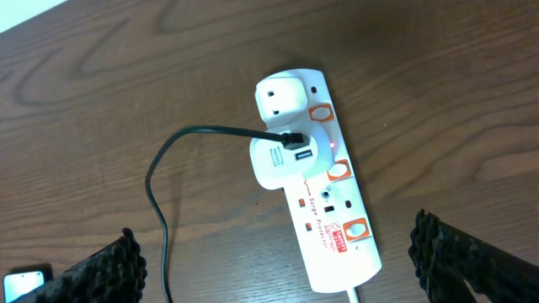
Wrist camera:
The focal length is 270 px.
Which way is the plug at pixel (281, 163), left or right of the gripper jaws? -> My answer: right.
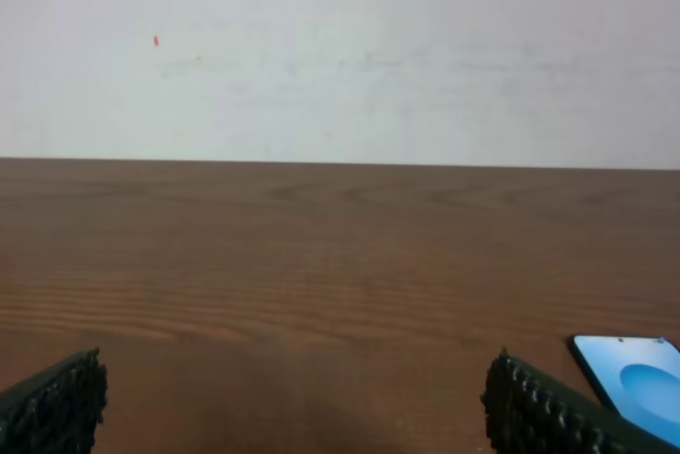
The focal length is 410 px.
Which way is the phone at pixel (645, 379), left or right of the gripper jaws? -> My answer: right.
